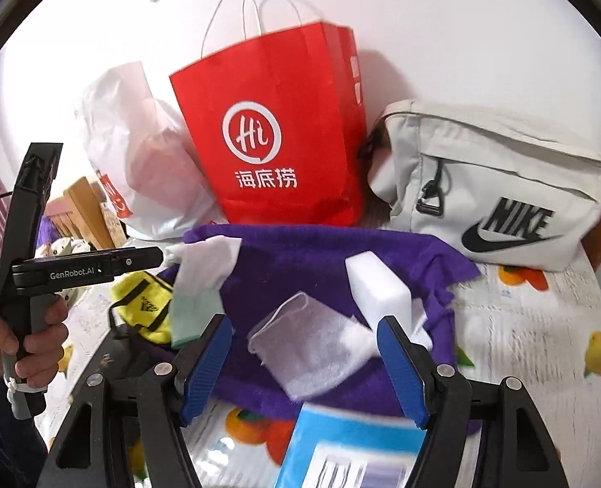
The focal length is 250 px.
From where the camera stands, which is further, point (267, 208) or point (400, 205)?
point (267, 208)

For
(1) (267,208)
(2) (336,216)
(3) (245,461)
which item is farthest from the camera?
(1) (267,208)

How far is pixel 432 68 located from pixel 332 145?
0.667 feet

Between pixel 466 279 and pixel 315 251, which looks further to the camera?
pixel 315 251

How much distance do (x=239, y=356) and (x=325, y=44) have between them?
1.076 ft

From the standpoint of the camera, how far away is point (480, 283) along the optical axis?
0.799ft

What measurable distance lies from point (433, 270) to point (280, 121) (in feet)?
0.762

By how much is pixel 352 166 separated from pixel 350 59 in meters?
0.140

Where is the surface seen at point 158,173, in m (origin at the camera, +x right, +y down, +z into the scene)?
(-0.225, -0.114, 0.348)

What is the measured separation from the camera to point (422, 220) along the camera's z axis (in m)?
0.268

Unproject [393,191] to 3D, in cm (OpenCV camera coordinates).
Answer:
(11.6, -6.6, 29.7)

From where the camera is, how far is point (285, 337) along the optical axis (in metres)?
0.230

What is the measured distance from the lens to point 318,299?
10.82 inches

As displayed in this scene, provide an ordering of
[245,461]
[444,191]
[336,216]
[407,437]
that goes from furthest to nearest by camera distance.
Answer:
[336,216], [444,191], [245,461], [407,437]

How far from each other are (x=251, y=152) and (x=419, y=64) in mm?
269

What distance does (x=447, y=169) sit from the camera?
22.9 cm

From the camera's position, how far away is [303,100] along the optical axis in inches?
9.47

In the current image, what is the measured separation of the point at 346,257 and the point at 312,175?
4.24 inches

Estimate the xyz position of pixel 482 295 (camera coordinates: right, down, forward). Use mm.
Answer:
(208, 57, 231)

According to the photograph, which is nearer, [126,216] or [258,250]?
[258,250]

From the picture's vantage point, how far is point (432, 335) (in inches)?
7.38

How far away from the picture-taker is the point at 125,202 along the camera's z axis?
35.0 cm

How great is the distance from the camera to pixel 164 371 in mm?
70
